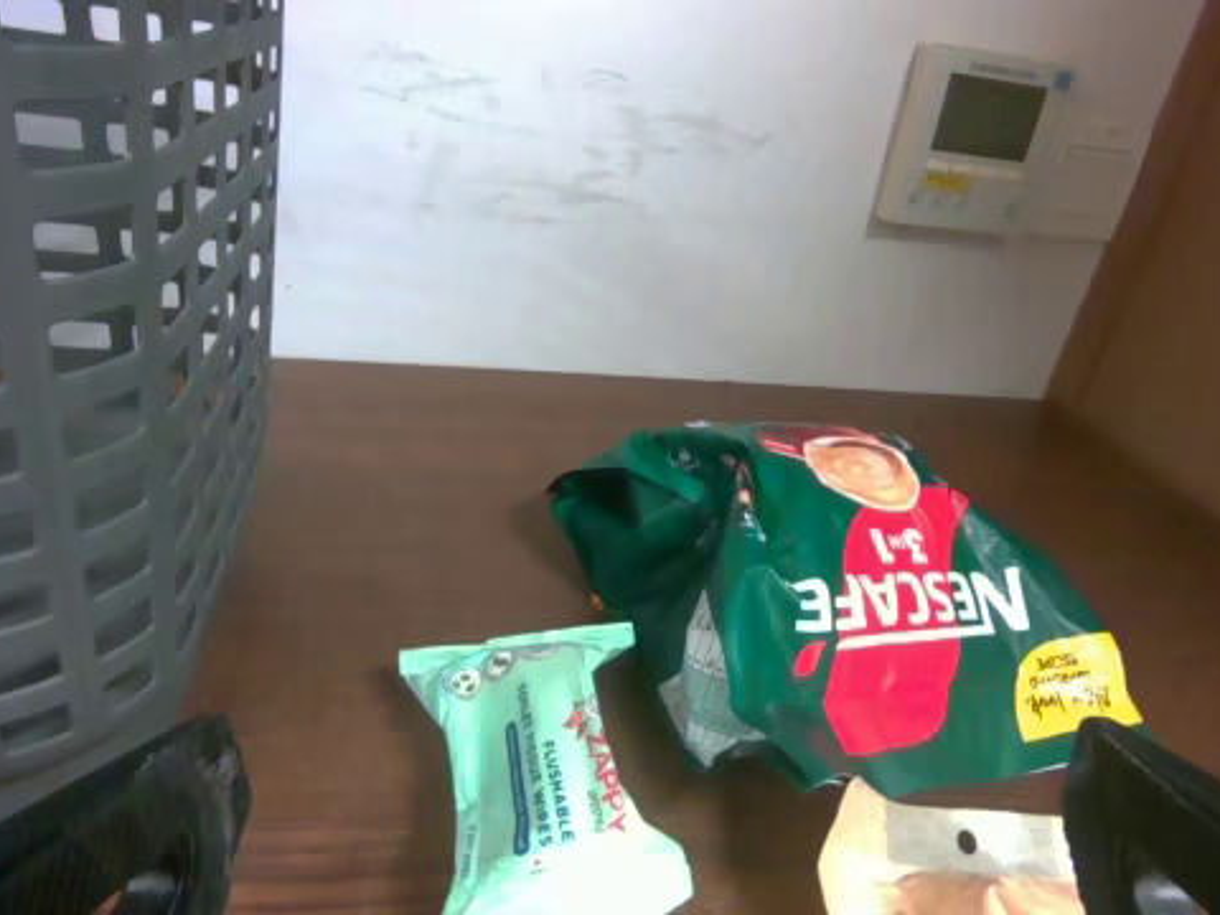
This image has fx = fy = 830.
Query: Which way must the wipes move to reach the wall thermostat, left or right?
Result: Right
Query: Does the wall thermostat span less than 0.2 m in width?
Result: Yep
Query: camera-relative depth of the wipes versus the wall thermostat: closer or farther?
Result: Closer
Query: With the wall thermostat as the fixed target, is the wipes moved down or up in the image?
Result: Up
